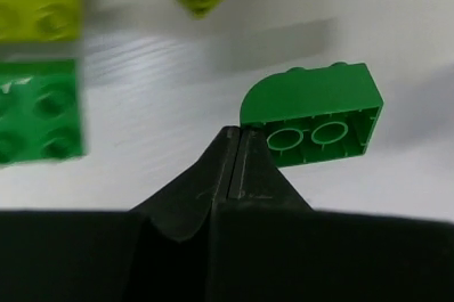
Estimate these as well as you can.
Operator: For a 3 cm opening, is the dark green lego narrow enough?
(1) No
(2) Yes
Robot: 1
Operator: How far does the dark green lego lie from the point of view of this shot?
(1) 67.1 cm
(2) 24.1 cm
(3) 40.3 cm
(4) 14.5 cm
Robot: 4
